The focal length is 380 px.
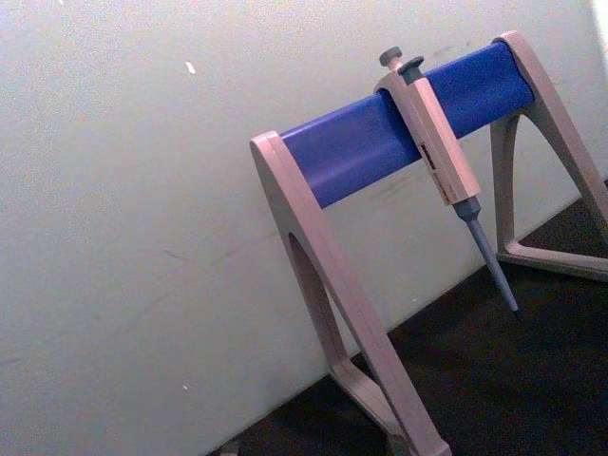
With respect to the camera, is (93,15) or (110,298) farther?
(110,298)

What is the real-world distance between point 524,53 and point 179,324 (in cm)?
36.7

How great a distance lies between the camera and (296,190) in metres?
0.174

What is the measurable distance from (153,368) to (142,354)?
0.019 meters

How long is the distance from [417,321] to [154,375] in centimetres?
26.8

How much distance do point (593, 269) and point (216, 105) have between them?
1.128ft

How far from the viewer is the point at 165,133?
0.339 metres

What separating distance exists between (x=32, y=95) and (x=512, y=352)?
0.417m

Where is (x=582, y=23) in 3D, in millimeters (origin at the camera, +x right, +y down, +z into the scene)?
(344, -247, 460)

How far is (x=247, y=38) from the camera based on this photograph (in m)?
0.344

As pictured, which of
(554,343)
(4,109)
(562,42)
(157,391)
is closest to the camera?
(554,343)

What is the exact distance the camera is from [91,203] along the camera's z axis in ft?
1.088

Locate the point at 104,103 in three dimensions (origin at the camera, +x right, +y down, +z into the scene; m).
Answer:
(-0.173, -0.102, 0.318)

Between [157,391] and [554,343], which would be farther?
[157,391]

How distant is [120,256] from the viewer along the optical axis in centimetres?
34.8

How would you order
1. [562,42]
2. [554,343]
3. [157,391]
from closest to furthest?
[554,343] < [157,391] < [562,42]

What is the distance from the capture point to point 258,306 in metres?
0.400

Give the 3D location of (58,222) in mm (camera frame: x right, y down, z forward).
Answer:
(-217, 0, 326)

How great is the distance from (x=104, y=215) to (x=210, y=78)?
157mm

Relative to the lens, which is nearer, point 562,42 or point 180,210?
point 180,210

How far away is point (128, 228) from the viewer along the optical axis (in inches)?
13.60

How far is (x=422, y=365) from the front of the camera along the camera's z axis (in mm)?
288

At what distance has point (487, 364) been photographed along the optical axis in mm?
261
